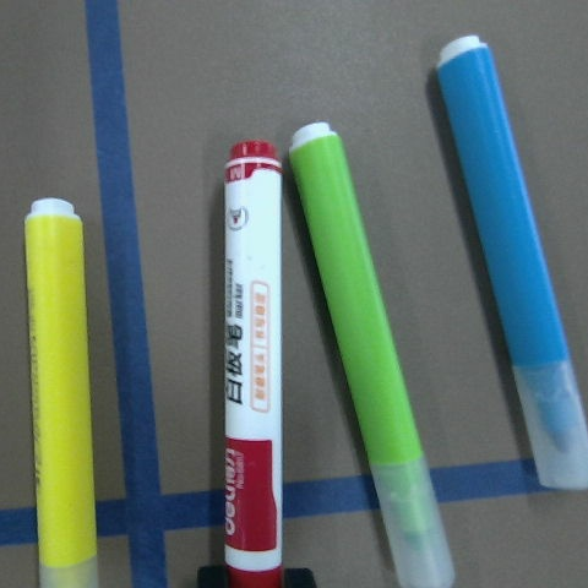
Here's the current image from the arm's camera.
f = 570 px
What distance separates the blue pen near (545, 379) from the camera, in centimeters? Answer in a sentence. The distance between the lens and the blue pen near (545, 379) is 16.0 centimeters.
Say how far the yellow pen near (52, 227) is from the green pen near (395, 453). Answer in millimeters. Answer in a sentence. The segment joining the yellow pen near (52, 227) and the green pen near (395, 453) has a length of 112 millimeters.
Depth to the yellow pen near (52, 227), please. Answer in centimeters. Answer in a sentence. Measured from the camera, the yellow pen near (52, 227) is 15.6 centimeters away.
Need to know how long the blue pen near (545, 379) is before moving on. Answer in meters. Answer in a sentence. The object referred to as the blue pen near (545, 379) is roughly 0.134 meters long.
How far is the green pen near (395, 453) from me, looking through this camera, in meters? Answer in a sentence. Looking through the camera, the green pen near (395, 453) is about 0.155 meters away.
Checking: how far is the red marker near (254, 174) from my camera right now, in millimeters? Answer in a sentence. The red marker near (254, 174) has a depth from the camera of 145 millimeters.
